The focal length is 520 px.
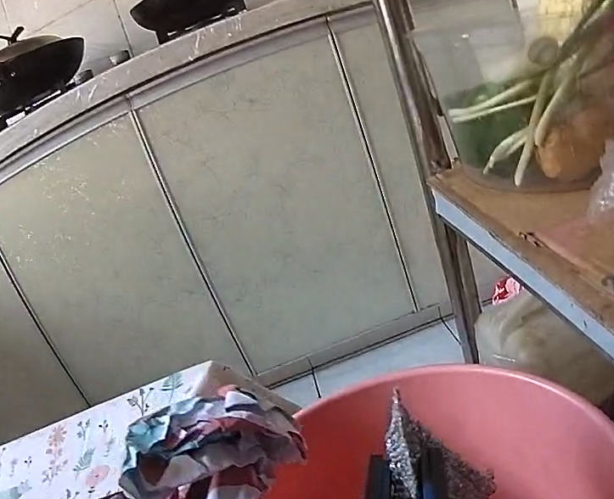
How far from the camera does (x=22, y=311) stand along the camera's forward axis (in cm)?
102.8

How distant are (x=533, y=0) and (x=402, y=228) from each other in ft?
1.782

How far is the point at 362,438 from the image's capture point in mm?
303

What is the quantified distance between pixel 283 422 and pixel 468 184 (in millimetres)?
353

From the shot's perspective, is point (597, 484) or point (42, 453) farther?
point (42, 453)

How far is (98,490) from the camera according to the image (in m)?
0.324

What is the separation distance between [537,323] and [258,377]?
777 mm

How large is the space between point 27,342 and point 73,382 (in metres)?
0.143

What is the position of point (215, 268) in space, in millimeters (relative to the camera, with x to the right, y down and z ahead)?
(-187, 35, 1057)

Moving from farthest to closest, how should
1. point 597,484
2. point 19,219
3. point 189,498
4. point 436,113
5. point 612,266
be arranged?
1. point 19,219
2. point 436,113
3. point 612,266
4. point 597,484
5. point 189,498

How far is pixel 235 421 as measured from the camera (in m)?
0.174

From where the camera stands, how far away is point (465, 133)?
44.3 centimetres

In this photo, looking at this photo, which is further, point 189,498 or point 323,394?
point 323,394

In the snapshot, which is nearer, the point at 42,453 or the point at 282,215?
the point at 42,453

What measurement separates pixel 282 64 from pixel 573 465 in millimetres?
858

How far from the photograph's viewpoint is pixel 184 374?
1.293 ft

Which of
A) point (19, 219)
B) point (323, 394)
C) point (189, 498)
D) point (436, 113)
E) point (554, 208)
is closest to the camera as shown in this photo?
point (189, 498)

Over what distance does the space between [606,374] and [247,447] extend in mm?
443

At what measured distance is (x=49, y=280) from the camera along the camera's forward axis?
1.014 metres

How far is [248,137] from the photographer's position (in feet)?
3.203

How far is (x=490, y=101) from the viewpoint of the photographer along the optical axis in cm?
40.6

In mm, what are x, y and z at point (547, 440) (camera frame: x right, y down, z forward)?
(133, 105, 255)

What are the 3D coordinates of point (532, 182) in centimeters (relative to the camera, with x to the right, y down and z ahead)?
(18.3, -6.0, 40.2)
